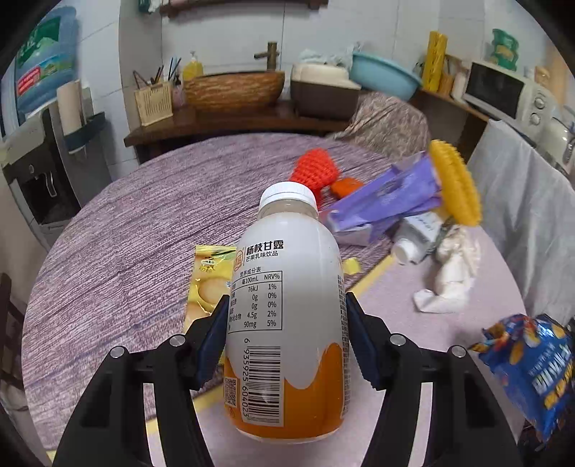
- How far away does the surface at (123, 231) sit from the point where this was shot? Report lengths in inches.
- 9 inches.
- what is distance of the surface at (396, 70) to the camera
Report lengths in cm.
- 55 centimetres.
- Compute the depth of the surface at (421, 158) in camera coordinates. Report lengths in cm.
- 20 centimetres.
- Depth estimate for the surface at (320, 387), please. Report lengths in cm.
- 7 centimetres.
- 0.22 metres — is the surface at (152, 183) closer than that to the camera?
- No.
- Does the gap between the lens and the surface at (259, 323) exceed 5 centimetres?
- Yes.
